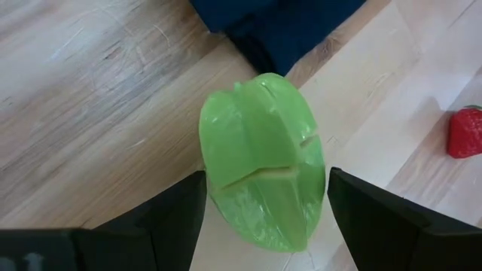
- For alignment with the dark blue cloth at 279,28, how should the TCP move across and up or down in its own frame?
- 0.6 cm to the right and 6.4 cm up
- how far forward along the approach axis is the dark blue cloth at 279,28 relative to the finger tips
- 2.6 cm
